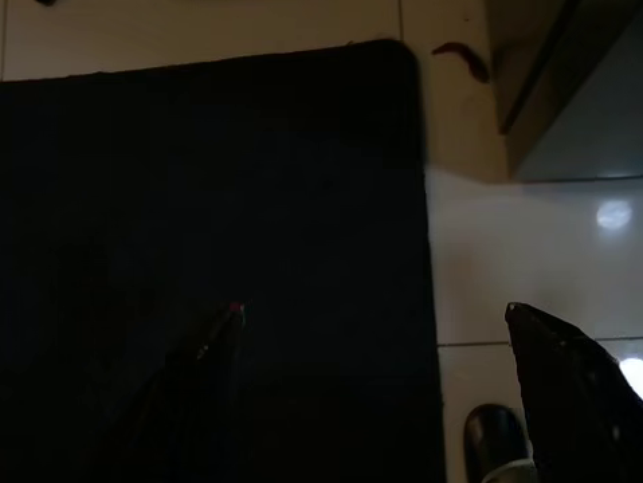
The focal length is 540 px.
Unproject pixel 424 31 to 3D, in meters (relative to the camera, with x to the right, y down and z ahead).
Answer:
(0.133, -0.267, 0.689)

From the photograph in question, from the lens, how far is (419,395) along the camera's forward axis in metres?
0.588

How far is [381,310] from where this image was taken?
61.2 centimetres

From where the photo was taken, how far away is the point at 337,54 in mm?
698

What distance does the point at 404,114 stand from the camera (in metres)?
0.660

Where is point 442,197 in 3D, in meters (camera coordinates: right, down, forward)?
(0.145, -0.051, 0.637)

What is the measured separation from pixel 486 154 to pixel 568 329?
59.4 cm

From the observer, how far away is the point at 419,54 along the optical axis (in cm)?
68.4

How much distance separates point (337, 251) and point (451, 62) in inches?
11.05

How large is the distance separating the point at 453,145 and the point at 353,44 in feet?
0.609

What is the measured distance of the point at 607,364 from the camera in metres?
0.076

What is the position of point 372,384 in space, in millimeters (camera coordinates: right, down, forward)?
(58, 160, 594)

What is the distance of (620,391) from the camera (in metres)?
0.072

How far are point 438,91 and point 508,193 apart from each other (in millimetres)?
155

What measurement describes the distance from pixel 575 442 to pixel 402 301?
21.22 inches

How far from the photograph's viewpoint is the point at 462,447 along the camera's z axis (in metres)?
0.582

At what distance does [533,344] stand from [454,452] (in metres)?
0.544

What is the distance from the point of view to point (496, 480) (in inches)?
19.36
